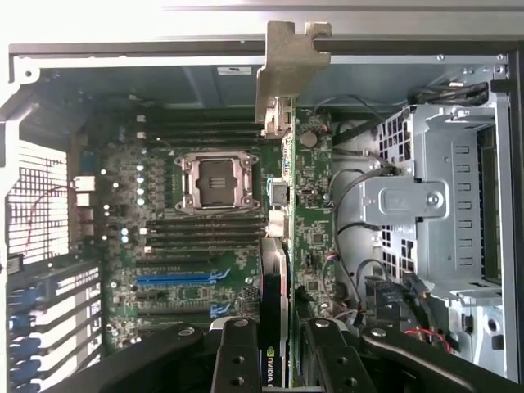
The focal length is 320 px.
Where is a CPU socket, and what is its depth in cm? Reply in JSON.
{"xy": [217, 178], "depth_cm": 39.5}
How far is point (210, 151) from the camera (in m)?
0.396
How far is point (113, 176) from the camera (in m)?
0.393
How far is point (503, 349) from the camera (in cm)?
26.5
